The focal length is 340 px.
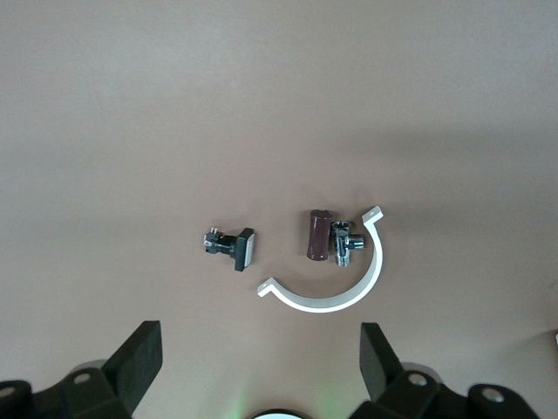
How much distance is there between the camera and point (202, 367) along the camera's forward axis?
53.9cm

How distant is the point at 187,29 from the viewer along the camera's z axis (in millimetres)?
378

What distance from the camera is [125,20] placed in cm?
37.9

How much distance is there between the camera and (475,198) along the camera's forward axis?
1.389ft

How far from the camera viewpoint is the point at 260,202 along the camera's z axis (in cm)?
44.2

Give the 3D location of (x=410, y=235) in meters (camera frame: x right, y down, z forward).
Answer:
(0.169, 0.029, 0.444)

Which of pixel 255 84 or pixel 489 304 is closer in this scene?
pixel 255 84

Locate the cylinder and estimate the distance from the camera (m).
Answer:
(315, 235), 0.425 m

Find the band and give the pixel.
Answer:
(326, 304)

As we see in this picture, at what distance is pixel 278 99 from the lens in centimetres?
39.8

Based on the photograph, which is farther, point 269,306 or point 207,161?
point 269,306

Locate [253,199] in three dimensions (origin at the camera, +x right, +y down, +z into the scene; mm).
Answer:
(-37, -18, 441)

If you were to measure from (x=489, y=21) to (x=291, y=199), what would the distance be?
0.959 feet

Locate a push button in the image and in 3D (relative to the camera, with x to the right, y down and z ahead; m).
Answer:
(236,248), at (-0.057, 0.045, 0.432)

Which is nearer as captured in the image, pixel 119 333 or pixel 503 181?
pixel 503 181

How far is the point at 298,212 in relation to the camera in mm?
443

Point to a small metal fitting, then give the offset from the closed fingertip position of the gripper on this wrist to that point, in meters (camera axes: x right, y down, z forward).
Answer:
[343, 243], offset (0.089, -0.023, 0.270)

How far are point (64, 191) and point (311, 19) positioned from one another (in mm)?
383

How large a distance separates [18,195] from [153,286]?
219 mm

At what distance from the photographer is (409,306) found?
0.480m

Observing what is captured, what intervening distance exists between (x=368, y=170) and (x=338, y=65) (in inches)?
5.06
